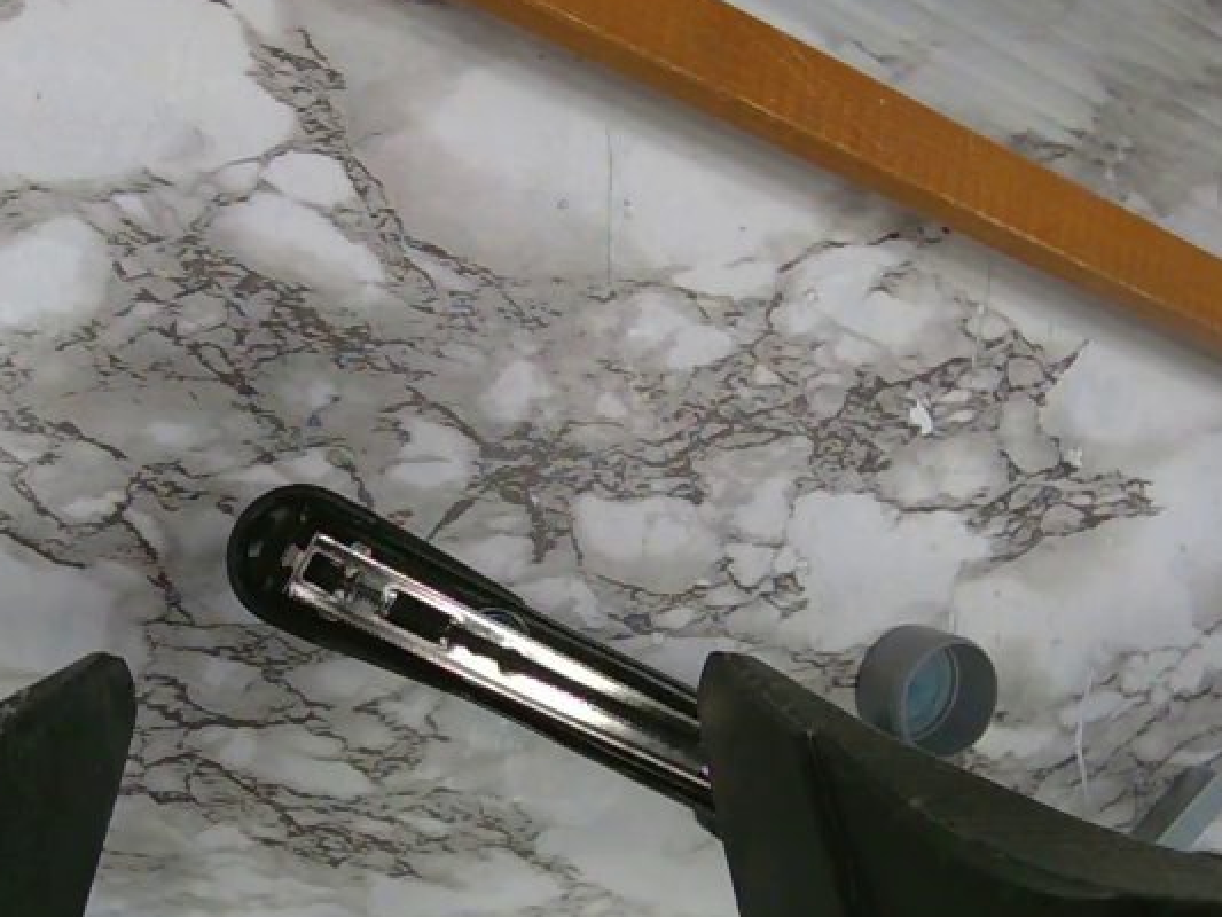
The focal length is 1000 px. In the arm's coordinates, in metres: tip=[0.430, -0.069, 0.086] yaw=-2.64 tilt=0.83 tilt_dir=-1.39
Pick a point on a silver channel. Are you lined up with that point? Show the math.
Silver channel: pixel (361, 608)
Going straight down, the gripper lands at: (342, 617)
Error right in the picture ≈ 0.004 m
Error up in the picture ≈ 0.003 m
Picture right, in the arm's axes = (cos(yaw), sin(yaw)) = (cos(-2.64), sin(-2.64)) = (-0.877, -0.481)
Picture up, in the arm's axes = (-sin(yaw), cos(yaw)) = (0.481, -0.877)
Move = error right × picture right + error up × picture up = 0.004 × (-0.877, -0.481) + 0.003 × (0.481, -0.877) = (-0.002, -0.005) m
Goal = tip + move = (0.430, -0.069) + (-0.002, -0.005) = (0.428, -0.074) m
Length of the move = √((-0.002)² + (-0.005)²) = 0.005 m
Lined up (within 0.02 m)? 0.005 < 0.02, so yes
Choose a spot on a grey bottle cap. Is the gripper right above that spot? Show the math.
Grey bottle cap: pixel (927, 677)
Going straight down, the gripper lands at: (342, 617)
Error right in the picture ≈ 0.151 m
Error up in the picture ≈ -0.024 m
Picture right, in the arm's axes = (cos(yaw), sin(yaw)) = (cos(-2.64), sin(-2.64)) = (-0.877, -0.481)
Picture up, in the arm's axes = (-sin(yaw), cos(yaw)) = (0.481, -0.877)
Move = error right × picture right + error up × picture up = 0.151 × (-0.877, -0.481) + (-0.024) × (0.481, -0.877) = (-0.144, -0.052) m
Goal = tip + move = (0.430, -0.069) + (-0.144, -0.052) = (0.286, -0.121) m
Length of the move = √((-0.144)² + (-0.052)²) = 0.153 m
Lined up (within 0.02 m)? 0.153 ≥ 0.02, so no
